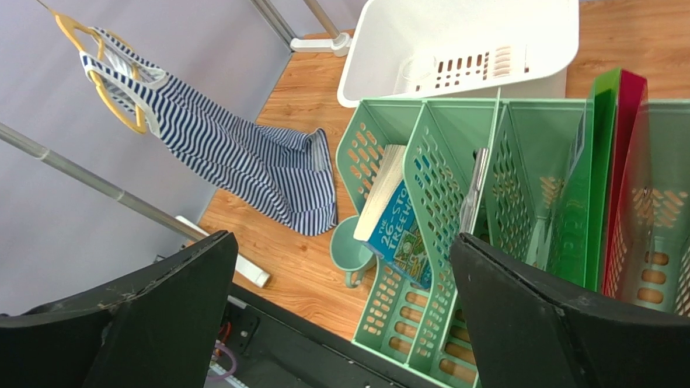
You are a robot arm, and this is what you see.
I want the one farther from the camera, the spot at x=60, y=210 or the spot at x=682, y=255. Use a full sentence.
Looking at the spot at x=60, y=210 and the spot at x=682, y=255, the one further back is the spot at x=60, y=210.
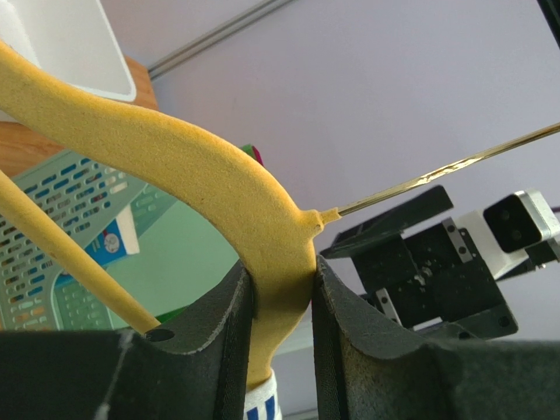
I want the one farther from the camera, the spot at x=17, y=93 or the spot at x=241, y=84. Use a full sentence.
Looking at the spot at x=17, y=93 and the spot at x=241, y=84, the one further back is the spot at x=241, y=84.
